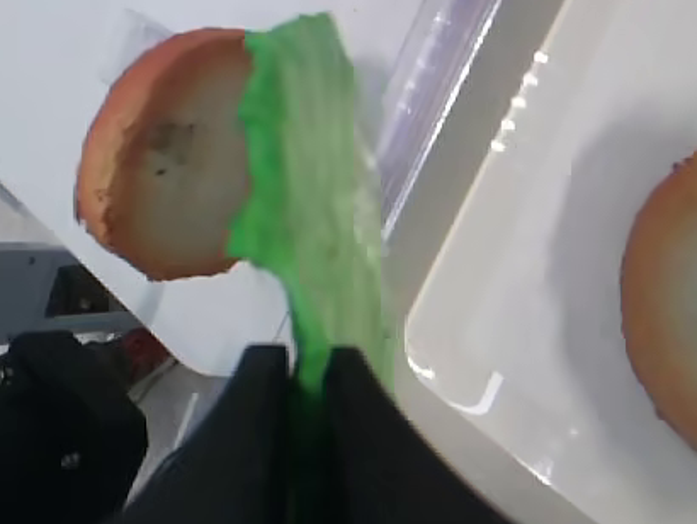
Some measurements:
- Report the depth value at point [432, 364]. In m, please. Roughly is fine. Reply in plain English.
- 0.30 meters or so.
- I need to know if point [604, 12] is closer than 0.1 meters to the camera. Answer yes or no.
- no
- I want to know how far point [645, 240] is from the camera. In m, please. Roughly is fine. Reply in plain English.
- Roughly 0.24 meters.
- Which is nearer to us in this shot, point [456, 0] or point [335, 446]? Reply in plain English.
- Point [335, 446], by the look of it.
